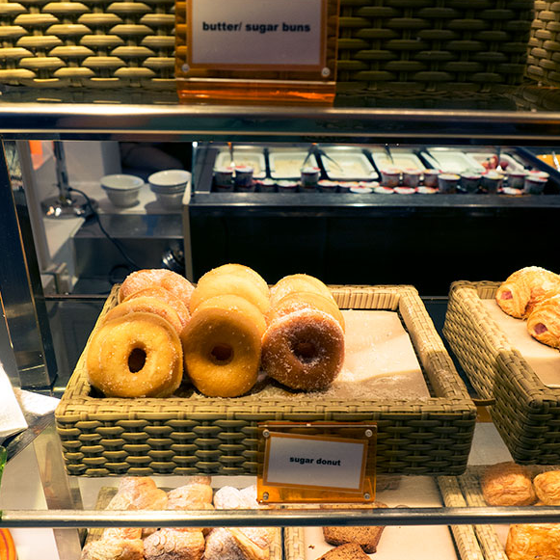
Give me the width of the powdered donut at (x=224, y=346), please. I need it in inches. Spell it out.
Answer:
Four inches
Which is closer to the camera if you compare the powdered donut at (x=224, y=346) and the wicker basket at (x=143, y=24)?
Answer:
The wicker basket
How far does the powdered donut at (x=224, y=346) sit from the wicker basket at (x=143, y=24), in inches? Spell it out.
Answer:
Eleven inches
